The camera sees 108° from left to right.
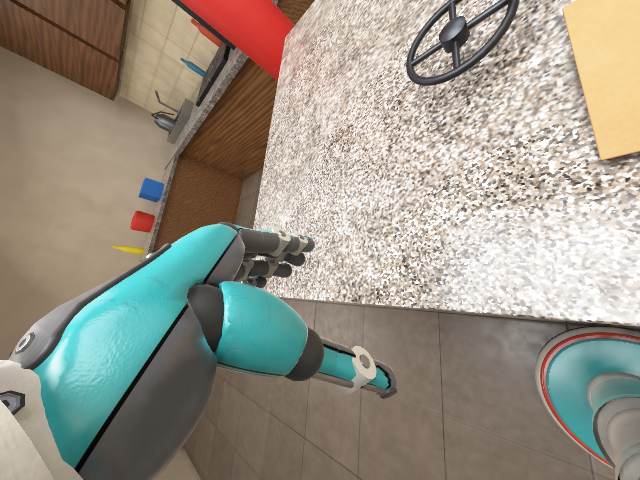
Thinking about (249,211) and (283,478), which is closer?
(283,478)

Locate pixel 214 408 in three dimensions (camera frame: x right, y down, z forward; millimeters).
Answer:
(-1146, 1831, 2546)

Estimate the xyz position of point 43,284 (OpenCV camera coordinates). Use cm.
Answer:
(-301.9, 48.6, 255.9)

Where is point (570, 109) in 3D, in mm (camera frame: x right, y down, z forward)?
(293, -153, 274)

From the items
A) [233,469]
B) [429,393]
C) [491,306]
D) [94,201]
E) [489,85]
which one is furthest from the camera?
[94,201]

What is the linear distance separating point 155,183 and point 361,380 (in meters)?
3.56

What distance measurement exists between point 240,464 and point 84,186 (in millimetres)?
3513

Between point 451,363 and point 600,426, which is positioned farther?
point 451,363

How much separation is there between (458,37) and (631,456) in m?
0.60

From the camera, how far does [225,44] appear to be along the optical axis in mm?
1940

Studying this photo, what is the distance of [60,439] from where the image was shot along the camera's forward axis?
0.099ft

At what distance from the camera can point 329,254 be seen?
50.3 cm

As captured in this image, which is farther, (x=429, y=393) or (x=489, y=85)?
(x=429, y=393)

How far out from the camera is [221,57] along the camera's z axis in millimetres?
1928

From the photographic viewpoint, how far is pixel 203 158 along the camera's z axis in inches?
120.04

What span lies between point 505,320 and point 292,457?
1.65m

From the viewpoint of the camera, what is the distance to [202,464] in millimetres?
2446

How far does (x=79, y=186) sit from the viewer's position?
9.358ft

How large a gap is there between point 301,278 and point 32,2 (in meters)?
3.36

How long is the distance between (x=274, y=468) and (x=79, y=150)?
13.148ft

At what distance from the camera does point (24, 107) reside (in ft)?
8.62

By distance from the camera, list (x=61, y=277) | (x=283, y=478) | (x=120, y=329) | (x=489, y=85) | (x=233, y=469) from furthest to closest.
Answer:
(x=61, y=277), (x=233, y=469), (x=283, y=478), (x=489, y=85), (x=120, y=329)

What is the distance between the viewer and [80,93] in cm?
296.6
